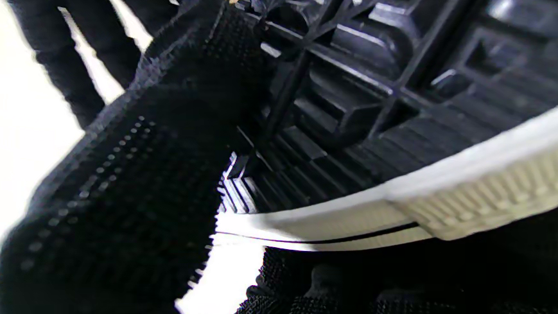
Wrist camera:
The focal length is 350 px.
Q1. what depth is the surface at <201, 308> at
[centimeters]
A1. around 45.9 cm

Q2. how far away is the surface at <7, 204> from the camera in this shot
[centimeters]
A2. around 50.1 cm

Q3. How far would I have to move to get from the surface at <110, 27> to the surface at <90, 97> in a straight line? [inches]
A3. around 1.5 in

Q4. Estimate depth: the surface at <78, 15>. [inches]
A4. around 7.4 in

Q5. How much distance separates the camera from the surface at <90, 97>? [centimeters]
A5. around 20.2 cm

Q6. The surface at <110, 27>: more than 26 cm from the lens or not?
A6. nope

